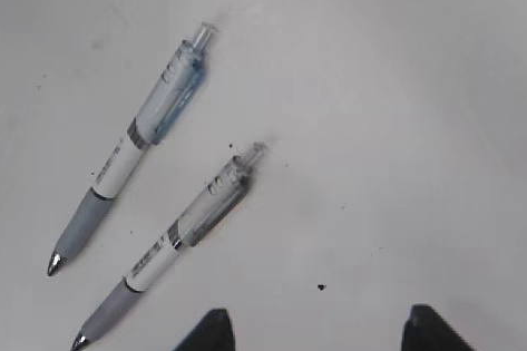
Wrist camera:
What is the lateral distance, with direction, from the gripper tips to the grey pen at [226, 189]? Tell me briefly.
=> About 37 millimetres left.
Forward gap along the gripper's axis between gripper tips and the grey pen at [226, 189]? Tell me briefly.
=> Around 128 millimetres forward.
